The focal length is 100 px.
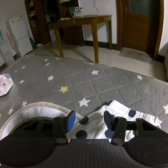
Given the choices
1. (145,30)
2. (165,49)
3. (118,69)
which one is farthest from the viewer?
(145,30)

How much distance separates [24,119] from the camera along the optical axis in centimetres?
20.5

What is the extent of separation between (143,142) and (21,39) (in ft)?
11.091

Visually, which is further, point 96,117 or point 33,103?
point 33,103

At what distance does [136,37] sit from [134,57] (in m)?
0.472

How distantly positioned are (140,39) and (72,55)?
4.780ft

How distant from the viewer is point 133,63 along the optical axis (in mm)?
1443

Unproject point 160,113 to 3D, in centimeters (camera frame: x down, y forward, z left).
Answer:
(6.6, 15.9, -17.3)

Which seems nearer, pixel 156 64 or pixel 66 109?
pixel 66 109

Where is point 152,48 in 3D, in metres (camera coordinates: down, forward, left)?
(-0.764, 1.498, -1.385)

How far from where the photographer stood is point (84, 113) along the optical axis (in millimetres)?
200

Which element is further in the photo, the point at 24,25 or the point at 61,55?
the point at 24,25

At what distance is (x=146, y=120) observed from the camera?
0.501 feet

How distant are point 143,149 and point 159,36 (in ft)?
6.192

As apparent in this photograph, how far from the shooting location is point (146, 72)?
1.231 meters

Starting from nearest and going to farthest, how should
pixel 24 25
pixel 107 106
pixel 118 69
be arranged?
pixel 107 106 → pixel 118 69 → pixel 24 25

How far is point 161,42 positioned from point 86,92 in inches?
71.99

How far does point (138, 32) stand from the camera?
1.478 meters

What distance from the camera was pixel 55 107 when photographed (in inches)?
8.77

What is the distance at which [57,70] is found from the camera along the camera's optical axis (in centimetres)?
33.7

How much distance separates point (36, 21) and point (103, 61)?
2809 mm

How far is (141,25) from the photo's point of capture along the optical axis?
1348mm

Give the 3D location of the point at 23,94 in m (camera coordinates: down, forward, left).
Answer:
(0.031, 0.276, 0.206)
